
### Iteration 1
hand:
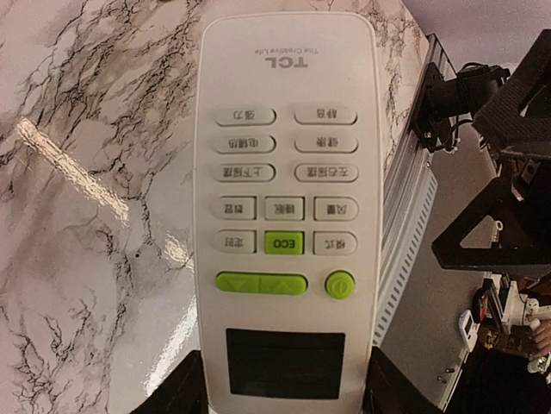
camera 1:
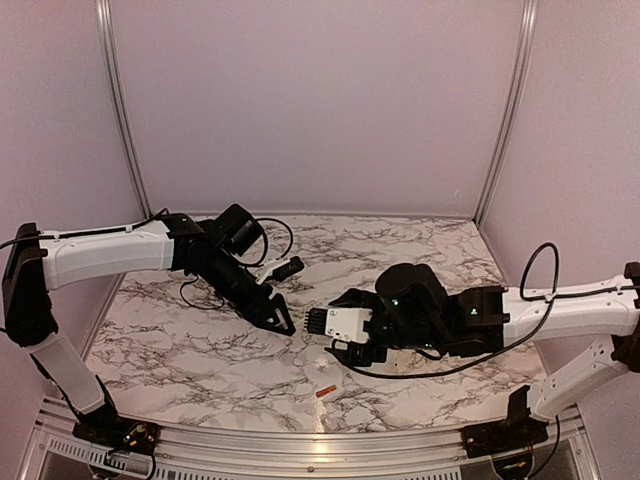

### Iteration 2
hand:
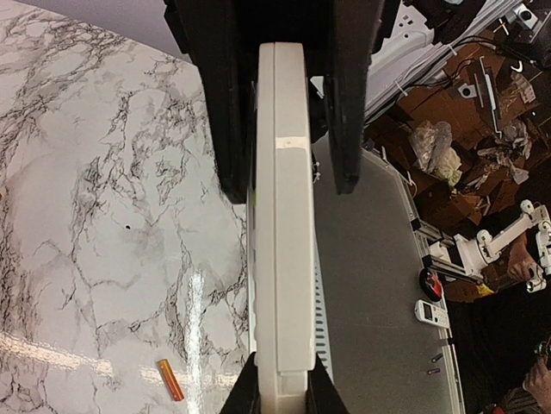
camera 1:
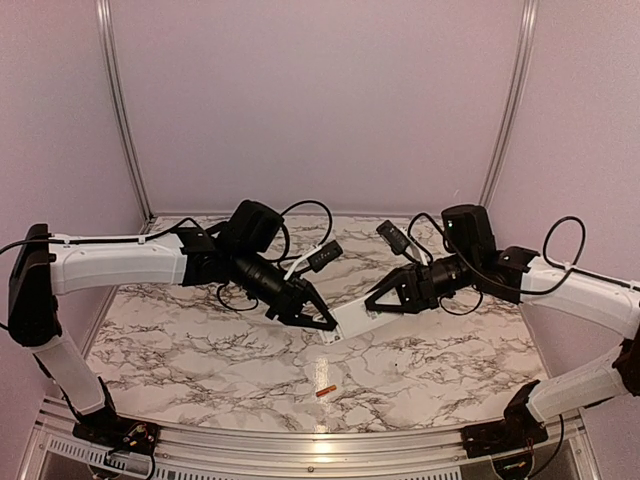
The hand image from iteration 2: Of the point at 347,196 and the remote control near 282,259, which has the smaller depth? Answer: The remote control near 282,259.
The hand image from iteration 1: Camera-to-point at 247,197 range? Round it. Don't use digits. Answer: Three inches.
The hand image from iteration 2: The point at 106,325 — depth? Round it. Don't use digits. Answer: Nine inches.
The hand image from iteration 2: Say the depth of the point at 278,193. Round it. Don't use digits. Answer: Three inches.
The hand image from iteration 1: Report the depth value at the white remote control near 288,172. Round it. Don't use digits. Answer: Three inches.
